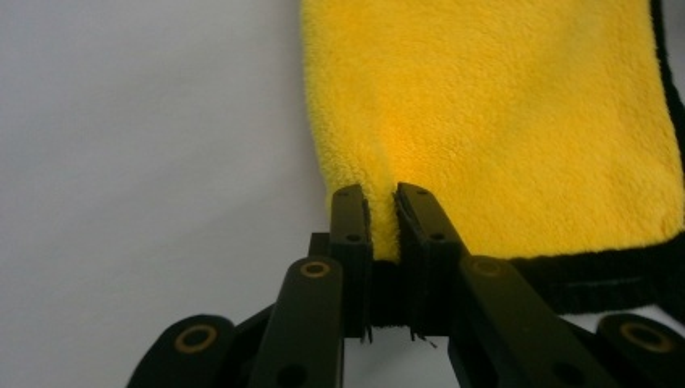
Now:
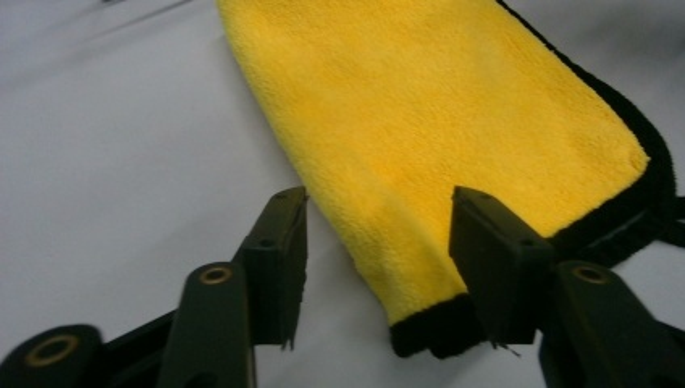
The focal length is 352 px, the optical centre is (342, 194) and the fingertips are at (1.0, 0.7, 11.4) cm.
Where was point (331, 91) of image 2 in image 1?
[383, 2]
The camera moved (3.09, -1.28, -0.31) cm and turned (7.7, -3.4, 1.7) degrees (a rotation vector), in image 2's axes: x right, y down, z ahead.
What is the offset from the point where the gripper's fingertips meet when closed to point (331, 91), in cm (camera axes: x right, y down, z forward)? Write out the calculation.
Same point in image 1: (383, 2)
Lens distortion: small
Without the rotation = (383, 2) rotated by (-7.7, 3.4, -1.7) degrees = (396, 57)
Shift in x = 396 − 331 = 65 px
Pixels from centre = 396 − 342 = 54 px
Depth = (focal length × move right − pixels from centre × move ahead) / shift = (352 × 3.09 − 54 × (-0.31)) / 65 = (1087.68 − (-16.74)) / 65 = 1104.42 / 65 = 17.0 cm
Right of the camera = (x − centre x) × depth / focal length = (331 − 342) × 17.0 / 352 = -0.5 cm
Down from the camera = (y − centre y) × depth / focal length = (91 − 194) × 17.0 / 352 = -5.0 cm
From the fingertips = (right, down, depth) − fingertips = (-0.5, -5.0, 17.0) − (1.0, 0.7, 11.4) = (-1.5, -5.7, 5.6) cm
Between the fingers? no
